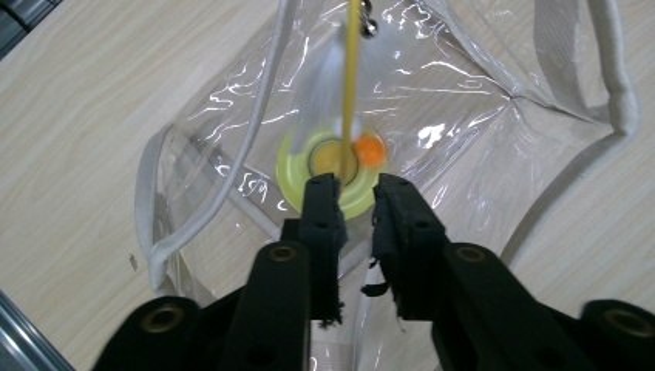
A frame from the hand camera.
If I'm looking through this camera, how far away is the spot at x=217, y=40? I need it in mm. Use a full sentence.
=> Measured from the camera, the spot at x=217, y=40 is 304 millimeters away.
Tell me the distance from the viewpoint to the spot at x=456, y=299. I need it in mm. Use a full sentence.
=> From where the picture was taken, the spot at x=456, y=299 is about 64 millimeters away.
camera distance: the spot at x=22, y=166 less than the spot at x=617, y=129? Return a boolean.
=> false
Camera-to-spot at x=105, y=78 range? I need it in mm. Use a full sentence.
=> Looking through the camera, the spot at x=105, y=78 is about 307 millimeters away.
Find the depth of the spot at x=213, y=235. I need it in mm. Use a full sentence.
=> The distance from the camera to the spot at x=213, y=235 is 309 millimeters.
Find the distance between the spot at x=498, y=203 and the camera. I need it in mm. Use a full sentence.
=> The spot at x=498, y=203 sits 305 millimeters from the camera.
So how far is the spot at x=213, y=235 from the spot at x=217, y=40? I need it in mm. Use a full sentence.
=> distance from the spot at x=213, y=235 to the spot at x=217, y=40 is roughly 178 millimeters
